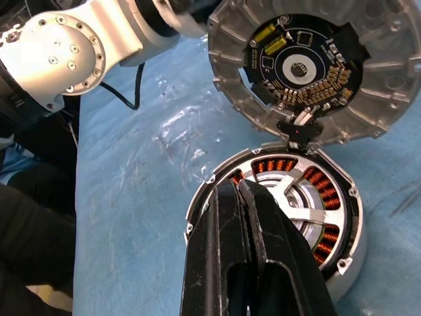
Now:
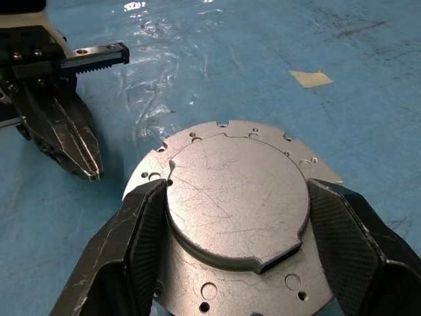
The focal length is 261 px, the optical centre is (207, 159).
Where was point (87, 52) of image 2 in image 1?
moved
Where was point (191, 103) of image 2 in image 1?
[218, 140]
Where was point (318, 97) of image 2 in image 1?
hidden
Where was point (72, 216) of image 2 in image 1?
[155, 260]
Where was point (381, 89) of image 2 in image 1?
hidden
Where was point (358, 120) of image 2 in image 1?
hidden
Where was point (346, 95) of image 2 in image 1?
hidden
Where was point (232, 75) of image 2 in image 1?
hidden
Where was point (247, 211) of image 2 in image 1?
hidden
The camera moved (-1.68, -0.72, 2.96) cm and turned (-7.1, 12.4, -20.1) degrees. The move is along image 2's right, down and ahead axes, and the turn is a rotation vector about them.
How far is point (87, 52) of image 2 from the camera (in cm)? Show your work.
Same point in image 1: it moved, so can't triangulate
Depth by eye: about 16.1 cm
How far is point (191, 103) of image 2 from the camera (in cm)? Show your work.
Same point in image 1: (218, 140)
Lens distortion: small
Corrected for the turn = (218, 140) rotated by (7.1, -12.4, 20.1) degrees = (174, 102)
Disparity in x = 174 - 191 = -17 px
Pixels from centre = 174 - 207 = -33 px
Depth = (focal length * move right - pixels from centre * move ahead) / disparity = (261 * (-1.68) - (-33) * 2.96) / (-17) = (-438.48 - (-97.68)) / (-17) = -340.8 / (-17) = 20.0 cm
